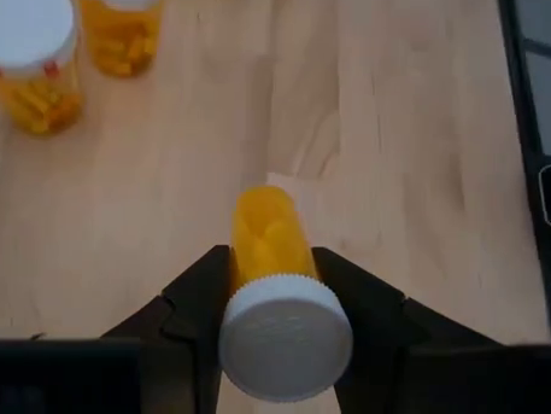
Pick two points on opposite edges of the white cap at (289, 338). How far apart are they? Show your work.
Physical size ≈ 2.5 cm
Opposite edges: (220, 338), (352, 338)
Size in the image = 352 - 220 = 132 px
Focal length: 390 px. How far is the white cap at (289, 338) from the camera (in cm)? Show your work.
Depth = focal length * physical size / size in the image = 390 * 2.5 / 132 = 7.4 cm
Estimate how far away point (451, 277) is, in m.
0.24
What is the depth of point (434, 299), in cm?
23.7
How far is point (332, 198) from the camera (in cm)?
23.7
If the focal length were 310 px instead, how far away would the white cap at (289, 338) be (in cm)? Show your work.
Depth = focal length * physical size / size in the image = 310 * 2.5 / 132 = 5.9 cm
